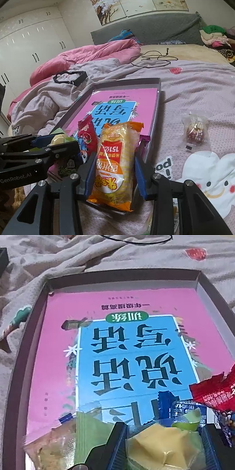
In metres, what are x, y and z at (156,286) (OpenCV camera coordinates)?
(0.053, -0.095, 0.298)

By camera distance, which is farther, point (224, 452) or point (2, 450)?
point (2, 450)

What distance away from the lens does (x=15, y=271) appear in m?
0.335

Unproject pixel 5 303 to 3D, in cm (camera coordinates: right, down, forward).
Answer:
(-16.5, -7.1, 27.9)

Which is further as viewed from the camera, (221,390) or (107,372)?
(107,372)

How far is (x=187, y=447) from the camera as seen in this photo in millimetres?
90

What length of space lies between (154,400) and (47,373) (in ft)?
0.355

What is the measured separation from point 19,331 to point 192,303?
0.729 feet

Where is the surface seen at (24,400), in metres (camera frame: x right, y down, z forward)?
(-0.088, 0.041, 0.185)

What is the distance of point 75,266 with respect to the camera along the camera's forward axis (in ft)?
1.132

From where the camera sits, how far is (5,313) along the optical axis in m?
0.272

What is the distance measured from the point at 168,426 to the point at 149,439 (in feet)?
0.042

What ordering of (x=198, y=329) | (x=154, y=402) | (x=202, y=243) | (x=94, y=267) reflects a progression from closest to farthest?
(x=154, y=402) < (x=198, y=329) < (x=94, y=267) < (x=202, y=243)

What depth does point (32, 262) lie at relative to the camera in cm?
35.1

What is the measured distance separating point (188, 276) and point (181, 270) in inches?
0.52

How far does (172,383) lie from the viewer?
0.193 metres

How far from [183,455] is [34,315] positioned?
0.725 ft

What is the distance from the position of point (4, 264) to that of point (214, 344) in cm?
35.8

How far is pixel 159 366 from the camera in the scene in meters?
0.207

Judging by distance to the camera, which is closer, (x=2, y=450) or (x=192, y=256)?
(x=2, y=450)

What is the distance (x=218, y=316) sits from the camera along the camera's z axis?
245 millimetres

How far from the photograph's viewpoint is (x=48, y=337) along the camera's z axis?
0.244 metres

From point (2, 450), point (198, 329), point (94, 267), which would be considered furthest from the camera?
point (94, 267)
